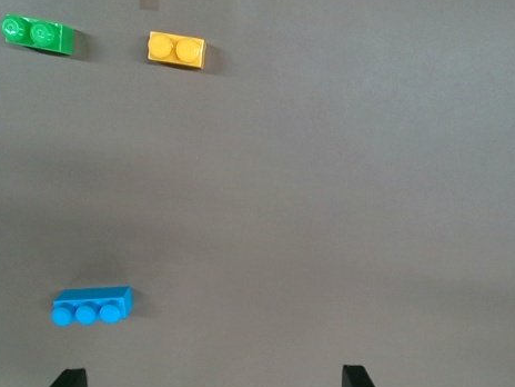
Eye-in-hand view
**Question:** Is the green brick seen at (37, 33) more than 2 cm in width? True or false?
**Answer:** True

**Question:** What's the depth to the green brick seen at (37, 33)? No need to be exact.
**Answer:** Looks like 48 cm.

